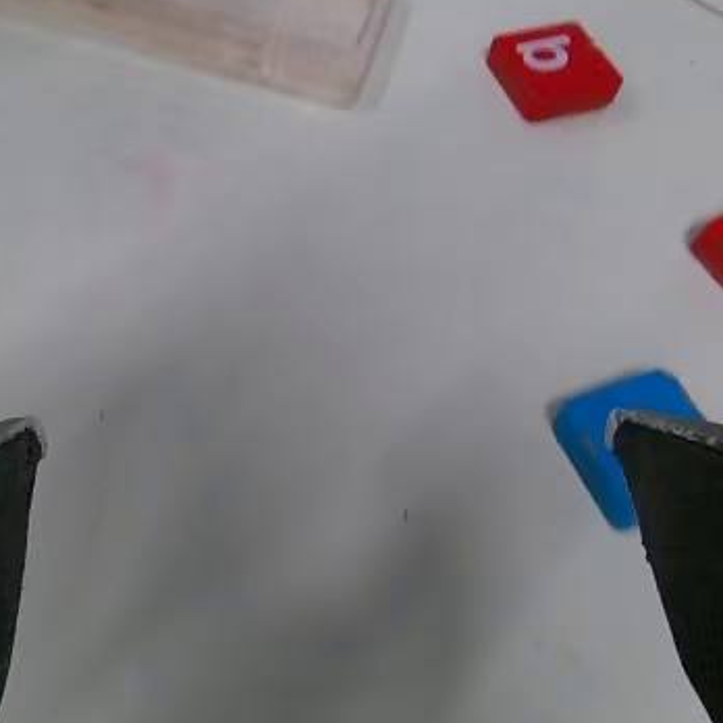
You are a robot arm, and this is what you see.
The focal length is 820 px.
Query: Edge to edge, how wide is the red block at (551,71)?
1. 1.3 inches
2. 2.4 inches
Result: 1. 1.3 inches
